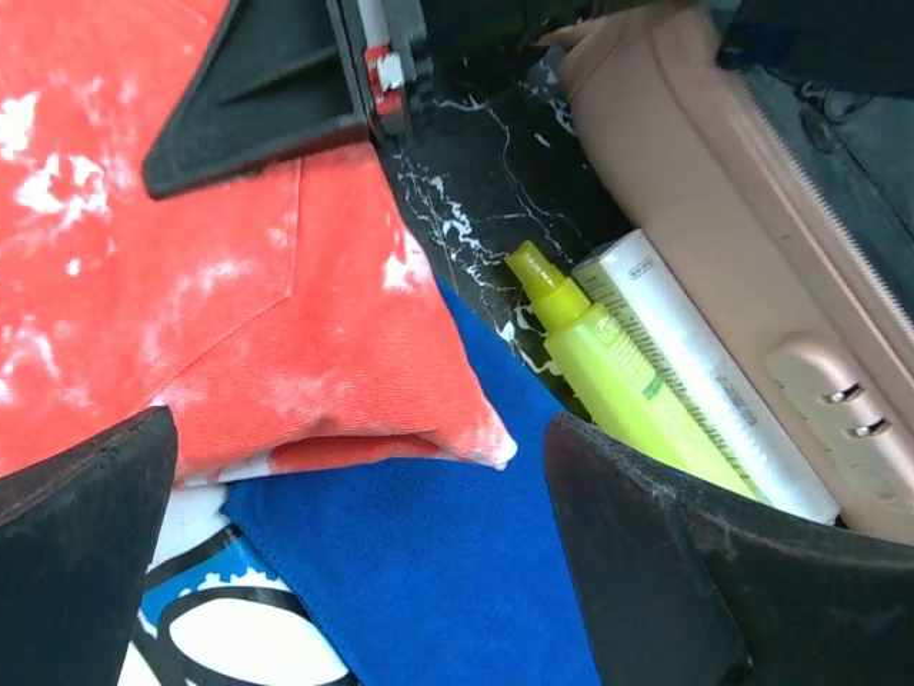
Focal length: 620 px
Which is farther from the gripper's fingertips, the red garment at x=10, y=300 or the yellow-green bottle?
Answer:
yellow-green bottle
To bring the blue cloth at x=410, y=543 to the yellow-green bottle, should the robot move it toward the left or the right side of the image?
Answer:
right
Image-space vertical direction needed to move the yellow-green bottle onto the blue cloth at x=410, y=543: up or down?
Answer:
down
